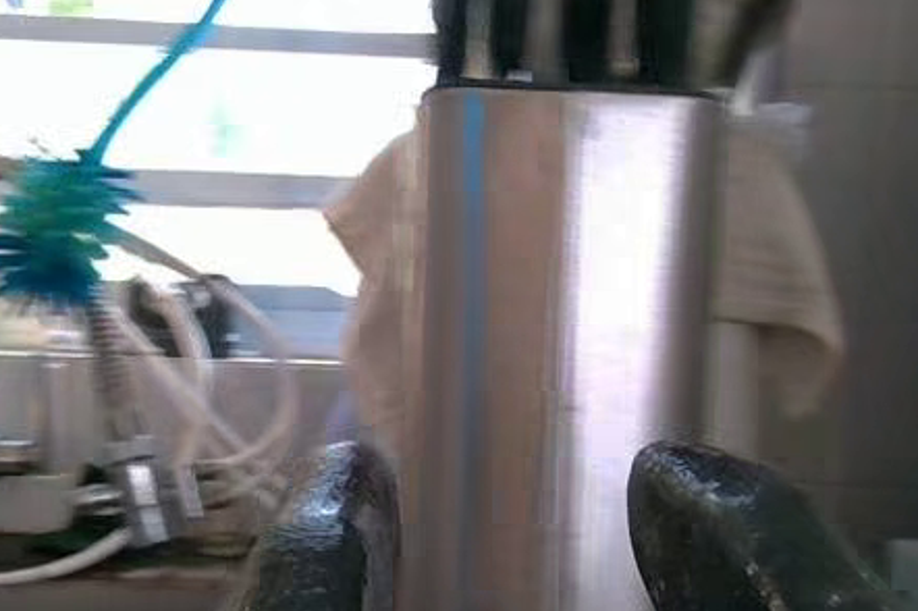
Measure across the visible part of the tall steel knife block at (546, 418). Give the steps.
Real span ≈ 11.2 cm
Endpoints: (409, 409), (699, 428)
Span in the image = √((699 - 409)² + (428 - 409)²) = 291 px
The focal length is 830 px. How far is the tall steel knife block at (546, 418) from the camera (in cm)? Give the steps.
Distance = focal length · real span / span in the image = 830 · 11.2 / 291 = 31.9 cm
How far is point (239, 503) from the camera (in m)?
0.505
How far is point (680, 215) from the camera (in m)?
0.304
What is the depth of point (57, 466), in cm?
58.3
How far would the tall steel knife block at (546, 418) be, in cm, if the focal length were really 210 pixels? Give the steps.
Distance = focal length · real span / span in the image = 210 · 11.2 / 291 = 8.1 cm
